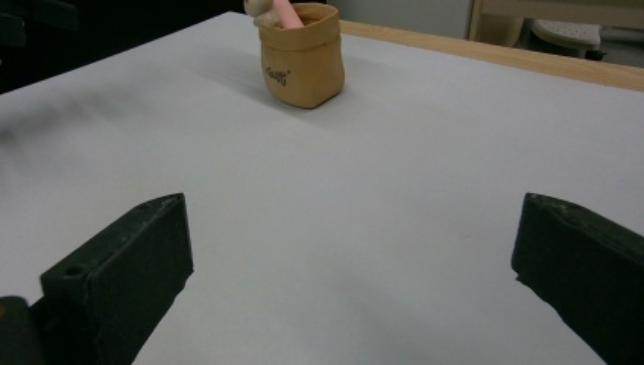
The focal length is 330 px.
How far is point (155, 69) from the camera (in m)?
0.459
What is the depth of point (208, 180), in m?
0.260
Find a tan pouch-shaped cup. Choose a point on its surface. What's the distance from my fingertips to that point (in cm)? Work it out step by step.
Where the fingertips would meet: pixel (347, 201), depth ≈ 11.2 cm
Tan pouch-shaped cup: pixel (303, 66), depth ≈ 29.2 cm
Forward = object depth - fingertip depth = 29.2 - 11.2 = 18.0 cm
Right of the fingertips ≈ -2.5 cm
Down from the fingertips ≈ -10.9 cm
Distance = √(forward² + right² + down²) = √(18.0² + (-2.5)² + (-10.9)²) = 21.2 cm
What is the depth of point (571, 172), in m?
0.216
